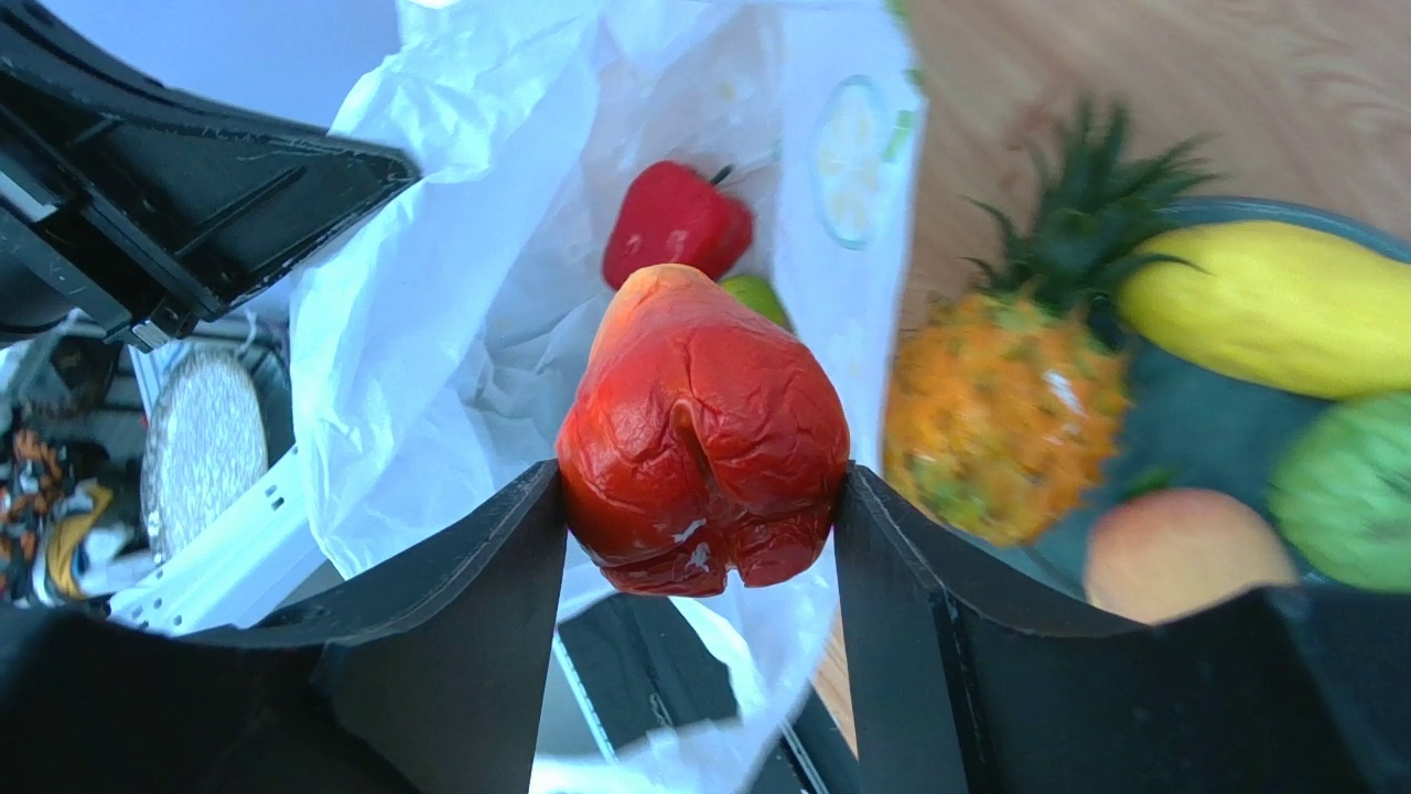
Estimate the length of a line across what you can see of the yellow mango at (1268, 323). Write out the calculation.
Physical size ≈ 6.0 cm
Endpoints: (1254, 381), (1292, 225)
Size in pixels = √((1292 - 1254)² + (381 - 225)²) = 161 px
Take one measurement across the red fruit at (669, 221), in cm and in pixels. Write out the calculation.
Physical size ≈ 8.2 cm
Endpoints: (614, 227), (750, 214)
Size in pixels = √((750 - 614)² + (227 - 214)²) = 137 px
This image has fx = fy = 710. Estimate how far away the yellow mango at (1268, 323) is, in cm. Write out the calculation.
Distance = focal length · physical size / size in pixels = 710 · 6.0 / 161 = 26.5 cm
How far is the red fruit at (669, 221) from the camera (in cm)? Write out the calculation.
Distance = focal length · physical size / size in pixels = 710 · 8.2 / 137 = 42.5 cm
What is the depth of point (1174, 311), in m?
0.286
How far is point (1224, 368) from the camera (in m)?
0.288
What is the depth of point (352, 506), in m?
0.256
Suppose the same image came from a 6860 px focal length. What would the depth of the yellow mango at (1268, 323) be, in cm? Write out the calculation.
Distance = focal length · physical size / size in pixels = 6860 · 6.0 / 161 = 255.7 cm
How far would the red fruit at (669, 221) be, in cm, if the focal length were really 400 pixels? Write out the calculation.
Distance = focal length · physical size / size in pixels = 400 · 8.2 / 137 = 23.9 cm
